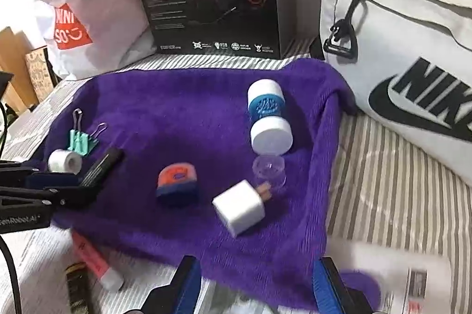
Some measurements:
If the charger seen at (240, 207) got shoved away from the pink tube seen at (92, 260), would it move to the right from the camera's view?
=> yes
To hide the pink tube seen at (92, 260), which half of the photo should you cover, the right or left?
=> left
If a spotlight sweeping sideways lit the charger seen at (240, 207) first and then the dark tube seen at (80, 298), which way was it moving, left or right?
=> left
